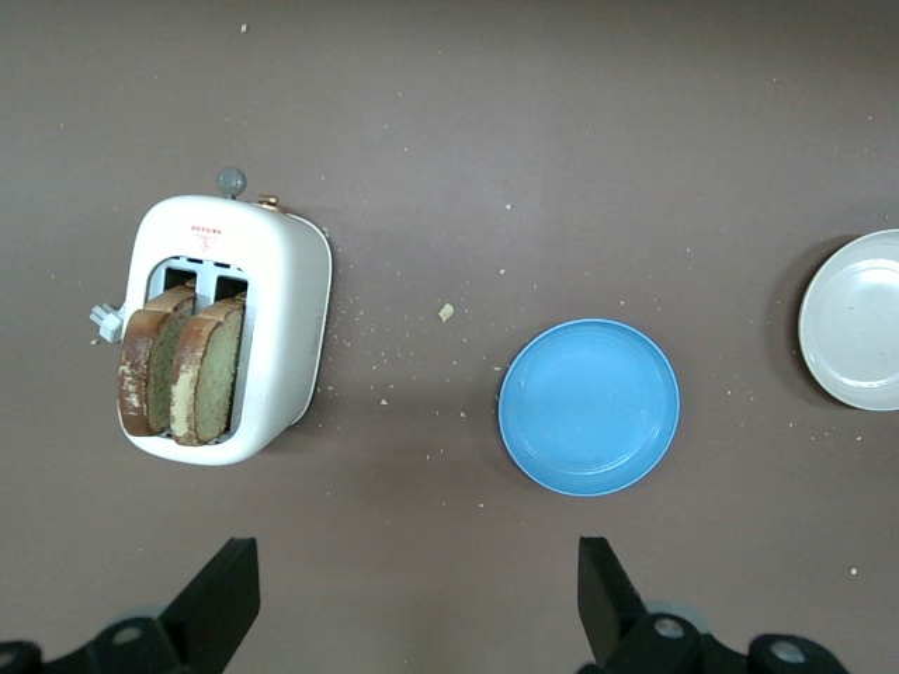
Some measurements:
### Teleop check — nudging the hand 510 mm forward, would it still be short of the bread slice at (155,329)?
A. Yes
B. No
B

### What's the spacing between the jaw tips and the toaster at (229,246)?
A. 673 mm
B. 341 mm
B

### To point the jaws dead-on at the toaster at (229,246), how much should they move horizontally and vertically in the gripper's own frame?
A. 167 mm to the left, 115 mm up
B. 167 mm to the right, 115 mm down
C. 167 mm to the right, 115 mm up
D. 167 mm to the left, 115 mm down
A

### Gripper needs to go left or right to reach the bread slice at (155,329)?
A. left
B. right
A

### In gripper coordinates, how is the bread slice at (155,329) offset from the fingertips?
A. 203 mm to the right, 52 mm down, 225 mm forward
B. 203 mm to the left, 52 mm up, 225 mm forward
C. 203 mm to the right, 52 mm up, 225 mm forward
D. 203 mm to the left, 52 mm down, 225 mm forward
B

